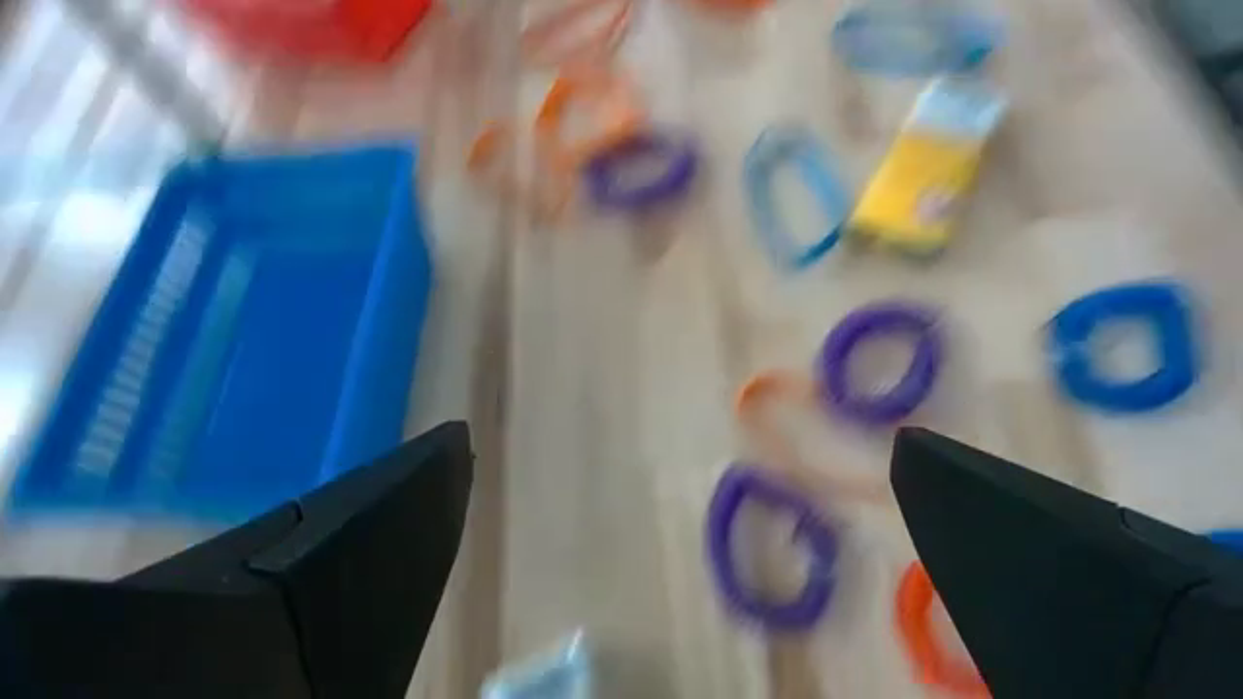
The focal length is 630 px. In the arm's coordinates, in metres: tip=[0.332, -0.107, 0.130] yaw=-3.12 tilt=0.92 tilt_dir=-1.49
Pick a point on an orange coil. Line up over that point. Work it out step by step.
Orange coil: pixel (946, 672)
Going straight down, the gripper lands at: (686, 605)
Gap right in the picture ≈ 0.078 m
Gap up in the picture ≈ -0.022 m
Picture right, in the arm's axes = (cos(yaw), sin(yaw)) = (cos(-3.12), sin(-3.12)) = (-1.000, -0.022)
Picture up, in the arm's axes = (-sin(yaw), cos(yaw)) = (0.022, -1.000)
Move = gap right × picture right + gap up × picture up = 0.078 × (-1.000, -0.022) + (-0.022) × (0.022, -1.000) = (-0.078, 0.020) m
Goal = tip + move = (0.332, -0.107) + (-0.078, 0.020) = (0.254, -0.087) m
Distance to move = √((-0.078)² + 0.020²) = 0.081 m
Already lined up (within 0.02 m)? 0.081 ≥ 0.02, so no
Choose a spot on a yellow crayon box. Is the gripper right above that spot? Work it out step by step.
Yellow crayon box: pixel (917, 191)
Going straight down, the gripper lands at: (686, 605)
Gap right in the picture ≈ 0.105 m
Gap up in the picture ≈ 0.155 m
Picture right, in the arm's axes = (cos(yaw), sin(yaw)) = (cos(-3.12), sin(-3.12)) = (-1.000, -0.022)
Picture up, in the arm's axes = (-sin(yaw), cos(yaw)) = (0.022, -1.000)
Move = gap right × picture right + gap up × picture up = 0.105 × (-1.000, -0.022) + 0.155 × (0.022, -1.000) = (-0.102, -0.157) m
Goal = tip + move = (0.332, -0.107) + (-0.102, -0.157) = (0.230, -0.264) m
Distance to move = √((-0.102)² + (-0.157)²) = 0.187 m
Lined up (within 0.02 m)? 0.187 ≥ 0.02, so no
